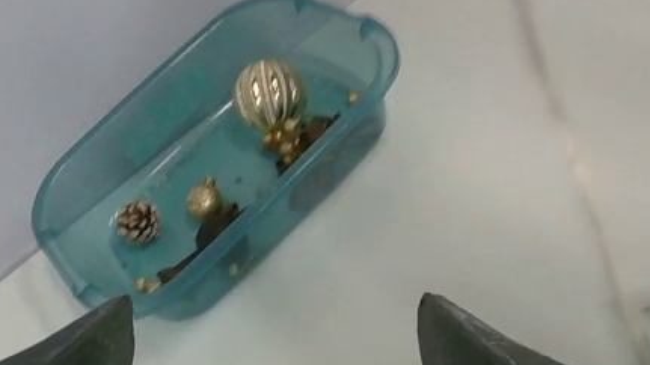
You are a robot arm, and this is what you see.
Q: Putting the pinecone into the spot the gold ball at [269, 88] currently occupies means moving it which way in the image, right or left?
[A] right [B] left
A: A
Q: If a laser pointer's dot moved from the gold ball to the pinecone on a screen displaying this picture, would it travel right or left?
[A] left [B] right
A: A
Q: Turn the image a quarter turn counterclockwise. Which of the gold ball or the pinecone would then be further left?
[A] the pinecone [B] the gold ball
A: B
